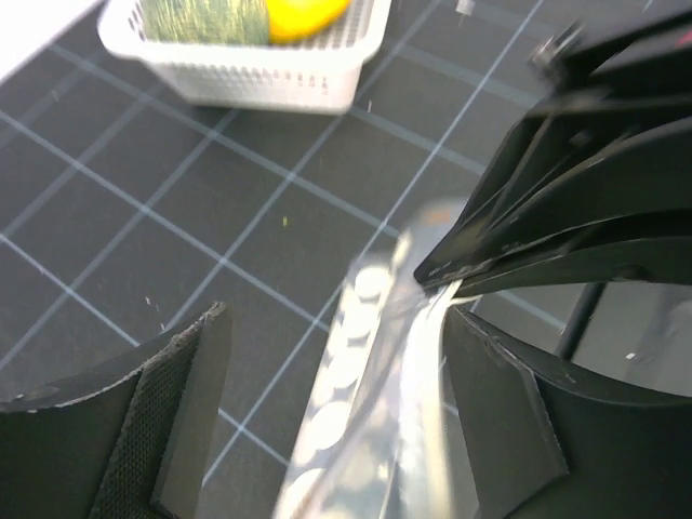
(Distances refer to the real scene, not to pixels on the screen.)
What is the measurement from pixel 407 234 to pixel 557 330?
0.493ft

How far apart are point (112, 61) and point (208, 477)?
49.2 cm

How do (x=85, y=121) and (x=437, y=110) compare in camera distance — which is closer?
(x=437, y=110)

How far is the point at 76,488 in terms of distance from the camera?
6.4cm

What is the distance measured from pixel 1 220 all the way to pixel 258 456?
365mm

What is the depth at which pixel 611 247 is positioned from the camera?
11.7 cm

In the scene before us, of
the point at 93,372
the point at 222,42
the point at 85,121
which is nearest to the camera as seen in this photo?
the point at 93,372

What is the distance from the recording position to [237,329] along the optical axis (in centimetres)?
36.9

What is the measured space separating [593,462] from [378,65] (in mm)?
489

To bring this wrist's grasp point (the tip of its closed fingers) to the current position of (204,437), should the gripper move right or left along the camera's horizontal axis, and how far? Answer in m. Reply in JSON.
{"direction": "left", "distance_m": 0.036}

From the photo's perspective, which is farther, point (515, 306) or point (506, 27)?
point (506, 27)

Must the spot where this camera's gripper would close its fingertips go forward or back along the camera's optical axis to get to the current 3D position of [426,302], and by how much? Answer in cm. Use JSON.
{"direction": "forward", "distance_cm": 2.2}

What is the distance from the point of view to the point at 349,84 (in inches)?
16.27

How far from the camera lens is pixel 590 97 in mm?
129

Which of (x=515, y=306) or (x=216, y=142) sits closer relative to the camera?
(x=515, y=306)

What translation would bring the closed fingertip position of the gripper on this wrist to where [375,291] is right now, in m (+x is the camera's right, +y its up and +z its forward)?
(0.028, -0.007, 0.222)

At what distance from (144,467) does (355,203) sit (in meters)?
0.345

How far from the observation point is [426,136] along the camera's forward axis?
0.436 metres

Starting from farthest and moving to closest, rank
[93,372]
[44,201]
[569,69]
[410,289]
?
[44,201], [410,289], [569,69], [93,372]

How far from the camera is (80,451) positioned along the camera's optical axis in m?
0.062

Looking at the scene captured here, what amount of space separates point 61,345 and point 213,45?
0.981 ft

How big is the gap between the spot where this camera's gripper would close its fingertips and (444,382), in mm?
219

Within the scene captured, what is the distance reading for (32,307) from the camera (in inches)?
15.42

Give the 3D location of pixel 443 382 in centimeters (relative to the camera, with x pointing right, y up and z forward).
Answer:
(7.7, -9.6, 33.8)

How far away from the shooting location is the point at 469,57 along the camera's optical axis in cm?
47.5

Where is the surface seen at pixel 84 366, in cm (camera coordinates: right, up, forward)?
(-22.8, -9.0, 36.5)

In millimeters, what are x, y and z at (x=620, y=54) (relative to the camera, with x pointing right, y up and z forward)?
(76, 58, 117)
